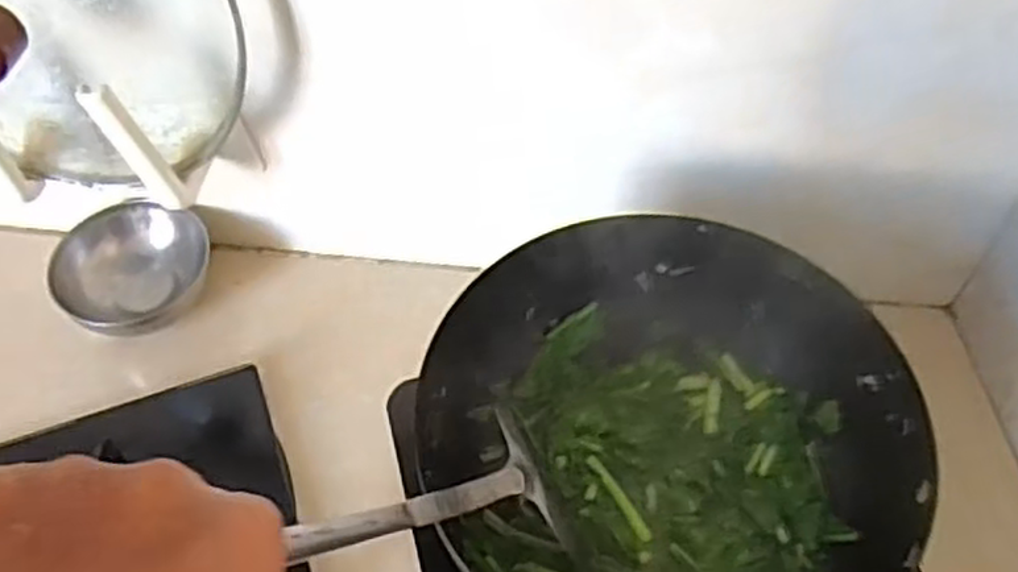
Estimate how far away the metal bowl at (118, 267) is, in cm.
68.8
